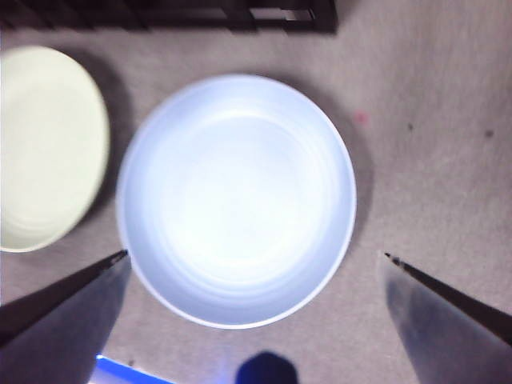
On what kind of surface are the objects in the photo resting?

A flat, greyish-brown surface

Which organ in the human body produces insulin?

The pancreas

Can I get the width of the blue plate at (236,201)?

20.1 centimeters

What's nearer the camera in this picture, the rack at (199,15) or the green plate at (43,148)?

The rack

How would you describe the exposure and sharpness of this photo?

The photo is brightly lit, with some overexposed areas and a generally soft focus.

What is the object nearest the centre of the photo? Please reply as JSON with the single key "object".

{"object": "round, pale bluish-white dish"}

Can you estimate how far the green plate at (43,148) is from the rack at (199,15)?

20.9 centimeters

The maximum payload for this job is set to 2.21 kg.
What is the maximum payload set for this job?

The maximum payload for this job is 2.21 kg.

